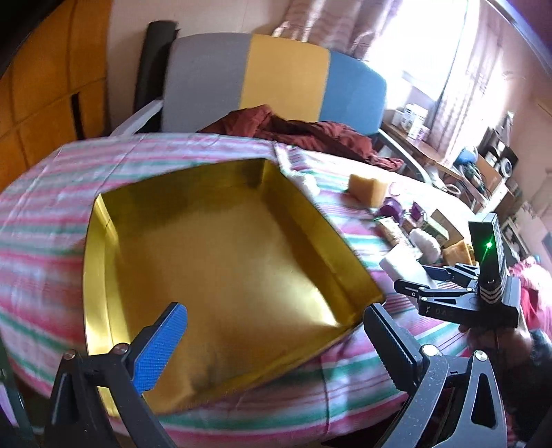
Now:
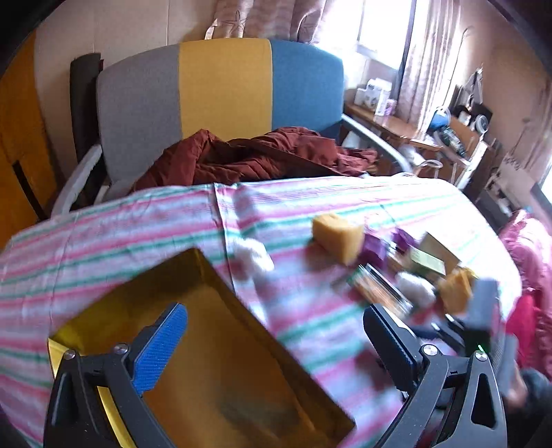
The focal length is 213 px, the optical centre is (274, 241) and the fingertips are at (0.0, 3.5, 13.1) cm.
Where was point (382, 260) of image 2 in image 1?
[399, 218]
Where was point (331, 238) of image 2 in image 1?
[363, 187]
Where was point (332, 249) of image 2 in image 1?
[362, 197]
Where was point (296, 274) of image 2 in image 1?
[334, 204]
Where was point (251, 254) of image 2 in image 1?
[303, 180]
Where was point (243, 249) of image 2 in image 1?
[297, 176]
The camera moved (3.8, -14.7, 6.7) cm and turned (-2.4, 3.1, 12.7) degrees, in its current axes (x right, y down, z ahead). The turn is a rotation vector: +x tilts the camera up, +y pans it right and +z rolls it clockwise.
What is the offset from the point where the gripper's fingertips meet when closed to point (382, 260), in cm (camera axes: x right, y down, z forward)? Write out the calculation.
In image 1: (399, 218)
Lens distortion: too large to triangulate
Depth ≈ 31.1 cm
Right of the camera ≈ 17.4 cm
Down from the camera ≈ 3.1 cm
Offset = (right, down, depth) − fingertips = (17.4, 3.1, 31.1) − (0.0, 3.5, 13.1) = (17.4, -0.4, 18.0) cm
Is that point where the fingertips would close? no
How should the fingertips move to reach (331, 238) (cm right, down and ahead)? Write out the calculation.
In image 1: (363, 187)
Lens distortion: too large to triangulate
Depth ≈ 30.4 cm
Right of the camera ≈ 8.3 cm
Down from the camera ≈ -0.4 cm
Offset = (right, down, depth) − fingertips = (8.3, -0.4, 30.4) − (0.0, 3.5, 13.1) = (8.3, -3.9, 17.3) cm
Is that point where the fingertips would close? no
